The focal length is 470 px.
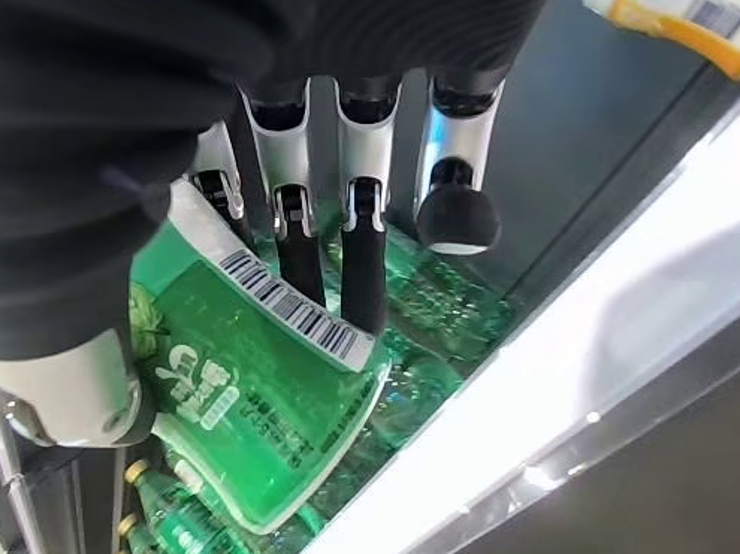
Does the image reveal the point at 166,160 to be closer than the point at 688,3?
Yes

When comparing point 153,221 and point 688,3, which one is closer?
point 153,221

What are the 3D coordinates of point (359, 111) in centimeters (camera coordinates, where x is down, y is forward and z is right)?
(-4.9, 13.9, -0.3)

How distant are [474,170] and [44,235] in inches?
4.53

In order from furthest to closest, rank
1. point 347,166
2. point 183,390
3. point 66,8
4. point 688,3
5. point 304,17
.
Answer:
1. point 688,3
2. point 347,166
3. point 183,390
4. point 304,17
5. point 66,8

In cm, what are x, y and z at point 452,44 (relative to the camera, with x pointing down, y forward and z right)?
(-3.9, 8.1, 1.3)

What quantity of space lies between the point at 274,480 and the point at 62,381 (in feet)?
0.165

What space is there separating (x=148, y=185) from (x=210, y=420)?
2.42 inches

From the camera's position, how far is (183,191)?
0.119m

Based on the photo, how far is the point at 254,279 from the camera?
0.117m

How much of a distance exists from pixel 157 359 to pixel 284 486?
0.042m

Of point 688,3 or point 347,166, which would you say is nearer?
point 347,166

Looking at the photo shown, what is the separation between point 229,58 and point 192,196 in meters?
0.070

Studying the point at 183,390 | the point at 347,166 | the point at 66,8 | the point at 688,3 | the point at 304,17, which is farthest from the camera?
the point at 688,3

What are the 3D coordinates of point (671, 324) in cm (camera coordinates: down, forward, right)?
(1.6, 16.9, 10.0)

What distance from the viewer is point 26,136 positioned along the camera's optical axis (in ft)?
0.161

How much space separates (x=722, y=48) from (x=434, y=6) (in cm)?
24.9

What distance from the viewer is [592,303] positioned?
180 mm

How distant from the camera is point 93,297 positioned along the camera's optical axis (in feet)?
0.222

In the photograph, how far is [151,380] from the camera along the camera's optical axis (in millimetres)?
110

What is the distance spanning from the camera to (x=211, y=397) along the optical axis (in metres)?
0.105

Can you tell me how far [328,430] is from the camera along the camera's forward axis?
0.108 m

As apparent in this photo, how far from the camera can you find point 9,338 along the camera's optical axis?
2.47 inches
